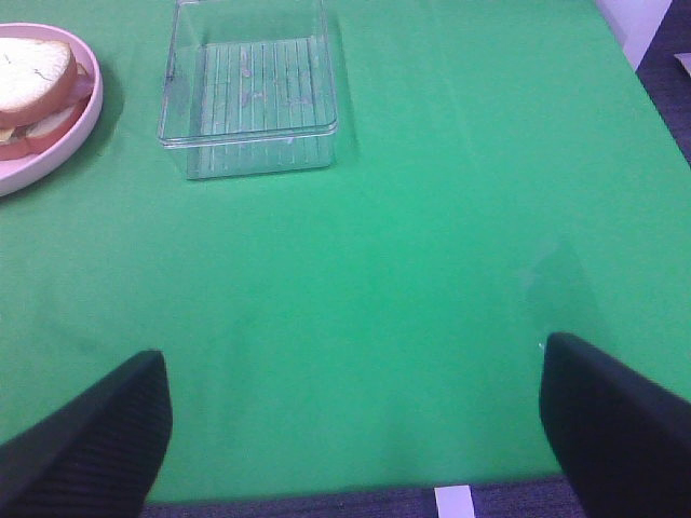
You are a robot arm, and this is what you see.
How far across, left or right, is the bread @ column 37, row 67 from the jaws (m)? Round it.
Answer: Left: 0.24 m
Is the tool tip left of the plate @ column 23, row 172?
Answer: No
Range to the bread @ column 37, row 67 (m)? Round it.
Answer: 0.45 m
